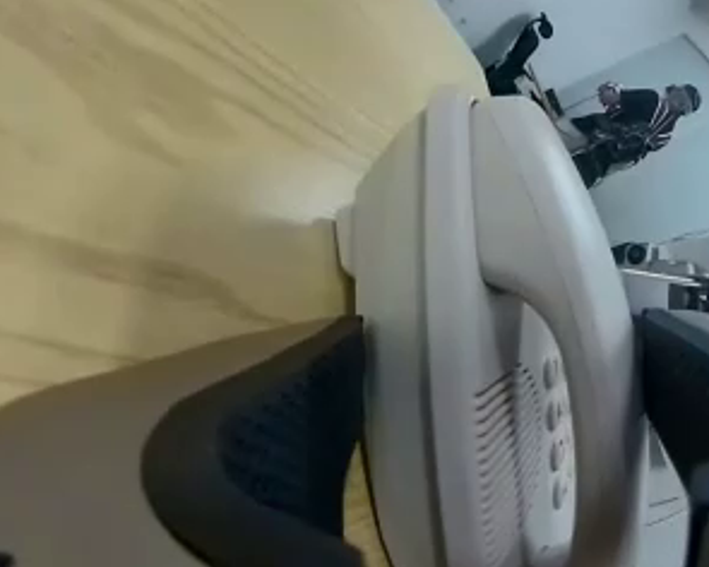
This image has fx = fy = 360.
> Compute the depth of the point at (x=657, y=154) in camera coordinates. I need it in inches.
around 82.6 in
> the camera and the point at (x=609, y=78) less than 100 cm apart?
no
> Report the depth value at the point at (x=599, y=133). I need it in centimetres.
around 160.4 cm
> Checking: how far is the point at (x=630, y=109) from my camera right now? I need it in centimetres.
around 140.0 cm
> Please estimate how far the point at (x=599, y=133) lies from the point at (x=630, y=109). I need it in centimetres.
around 24.0 cm
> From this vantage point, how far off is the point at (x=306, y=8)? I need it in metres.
around 0.168 m
